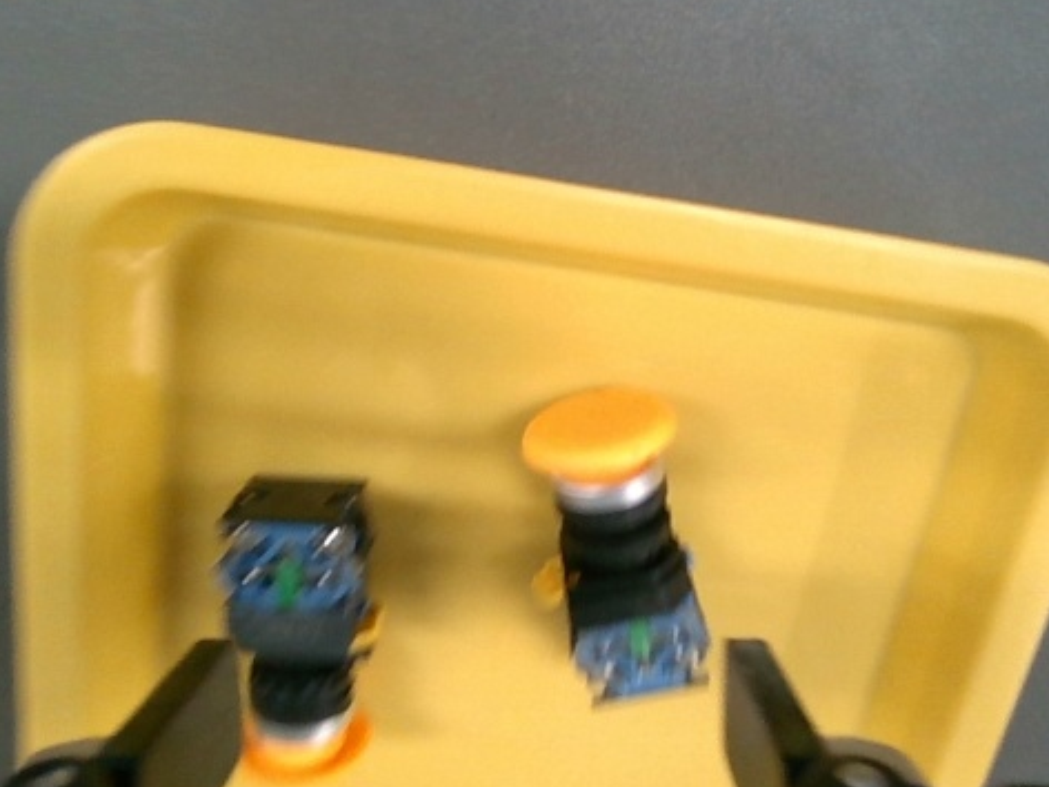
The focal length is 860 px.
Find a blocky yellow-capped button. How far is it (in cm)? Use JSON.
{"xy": [596, 434], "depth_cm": 21.2}
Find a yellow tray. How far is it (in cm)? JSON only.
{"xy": [241, 305], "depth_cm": 22.5}
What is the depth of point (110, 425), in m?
0.214
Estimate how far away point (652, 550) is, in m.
0.219
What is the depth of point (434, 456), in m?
0.240
